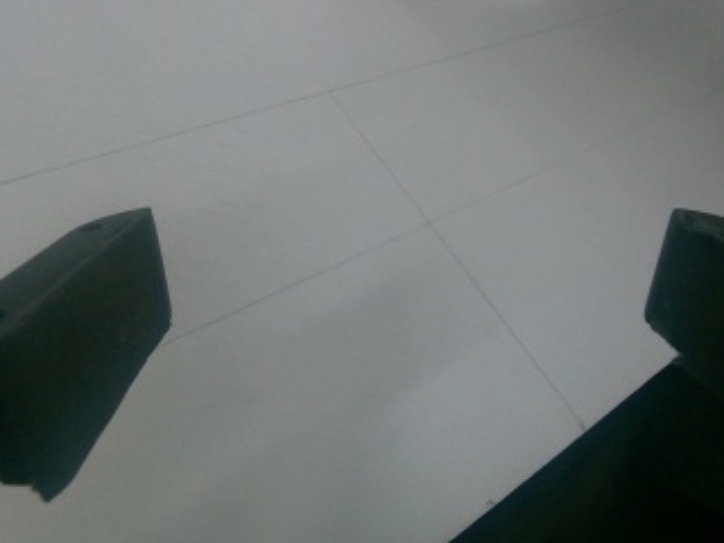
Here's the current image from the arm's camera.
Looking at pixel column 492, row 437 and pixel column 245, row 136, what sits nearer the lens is pixel column 492, row 437.
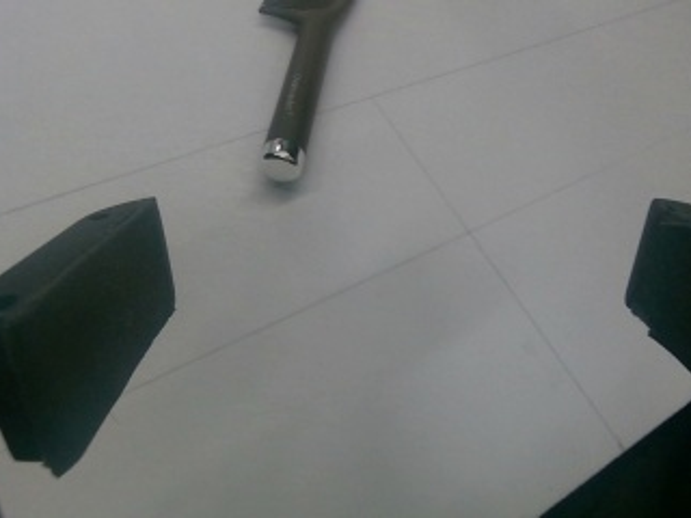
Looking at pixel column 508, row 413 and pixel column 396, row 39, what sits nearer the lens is pixel column 508, row 413.
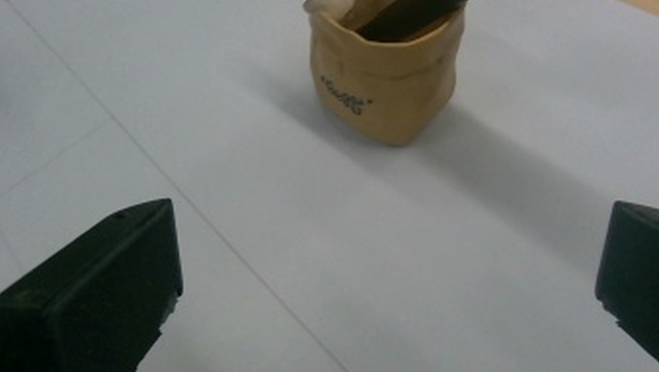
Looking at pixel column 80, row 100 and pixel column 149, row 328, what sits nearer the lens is pixel column 149, row 328.
